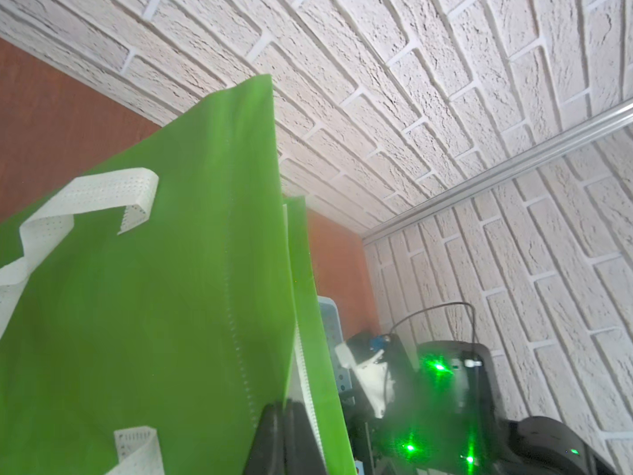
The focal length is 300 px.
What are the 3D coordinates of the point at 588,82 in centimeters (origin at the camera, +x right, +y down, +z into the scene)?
(48.2, -26.0, 59.9)

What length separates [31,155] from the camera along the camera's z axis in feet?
1.030

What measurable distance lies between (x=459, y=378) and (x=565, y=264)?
481 mm

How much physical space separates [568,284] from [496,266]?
126mm

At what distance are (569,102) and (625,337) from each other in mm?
414

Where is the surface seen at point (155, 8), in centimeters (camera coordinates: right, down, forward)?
(-21.3, -28.2, 37.7)

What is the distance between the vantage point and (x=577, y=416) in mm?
591

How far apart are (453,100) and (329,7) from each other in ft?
0.950

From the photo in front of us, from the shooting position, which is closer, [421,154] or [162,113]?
[162,113]

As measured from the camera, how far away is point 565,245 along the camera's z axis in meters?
0.677

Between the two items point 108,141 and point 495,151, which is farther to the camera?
point 495,151

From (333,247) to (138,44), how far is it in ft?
1.788

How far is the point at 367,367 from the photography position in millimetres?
375

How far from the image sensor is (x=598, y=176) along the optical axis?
0.679m

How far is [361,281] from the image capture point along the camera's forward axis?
2.689 feet

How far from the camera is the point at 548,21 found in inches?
19.15

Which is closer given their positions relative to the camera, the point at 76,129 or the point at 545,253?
the point at 76,129

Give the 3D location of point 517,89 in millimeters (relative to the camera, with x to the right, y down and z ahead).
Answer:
(355, -248, 585)

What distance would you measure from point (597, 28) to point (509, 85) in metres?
0.116

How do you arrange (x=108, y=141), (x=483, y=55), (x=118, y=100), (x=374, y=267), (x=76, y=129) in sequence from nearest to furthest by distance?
(x=76, y=129) < (x=108, y=141) < (x=118, y=100) < (x=483, y=55) < (x=374, y=267)

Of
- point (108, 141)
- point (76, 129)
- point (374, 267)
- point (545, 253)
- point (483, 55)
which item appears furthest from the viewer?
point (374, 267)

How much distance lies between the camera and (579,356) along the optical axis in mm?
612

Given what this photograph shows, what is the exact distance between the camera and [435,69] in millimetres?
520
